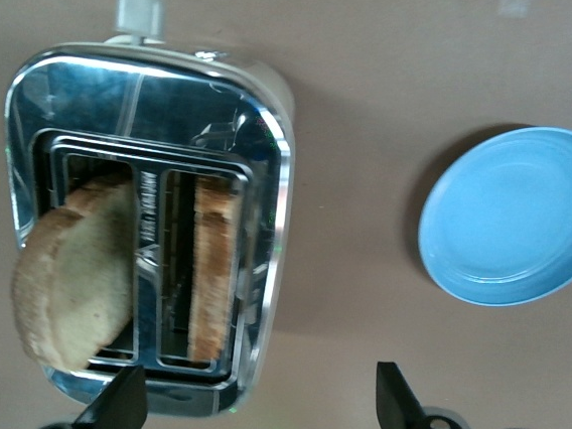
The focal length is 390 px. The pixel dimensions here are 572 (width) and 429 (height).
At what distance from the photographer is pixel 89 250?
0.212 meters

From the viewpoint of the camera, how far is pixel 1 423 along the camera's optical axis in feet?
1.767

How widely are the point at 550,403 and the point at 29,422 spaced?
2.374 feet

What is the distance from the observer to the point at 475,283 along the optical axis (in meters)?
0.433

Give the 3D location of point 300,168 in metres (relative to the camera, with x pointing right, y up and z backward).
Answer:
(0.015, 0.046, -0.393)

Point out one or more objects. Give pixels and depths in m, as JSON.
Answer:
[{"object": "blue plate", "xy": [517, 216], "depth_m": 0.406}]

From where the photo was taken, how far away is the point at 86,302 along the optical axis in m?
0.218

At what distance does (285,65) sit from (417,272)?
0.865 ft

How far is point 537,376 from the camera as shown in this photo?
501mm

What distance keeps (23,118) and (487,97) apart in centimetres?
36.8

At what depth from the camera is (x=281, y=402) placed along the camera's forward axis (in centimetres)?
52.3

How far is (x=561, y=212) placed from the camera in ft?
1.324

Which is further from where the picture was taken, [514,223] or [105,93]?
[514,223]

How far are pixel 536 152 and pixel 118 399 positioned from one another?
0.408 metres

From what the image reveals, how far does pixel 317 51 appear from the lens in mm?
351

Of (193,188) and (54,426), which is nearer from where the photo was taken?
(54,426)

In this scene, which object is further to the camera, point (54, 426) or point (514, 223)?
point (514, 223)

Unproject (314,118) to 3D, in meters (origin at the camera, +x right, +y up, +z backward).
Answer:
(0.027, 0.091, -0.373)
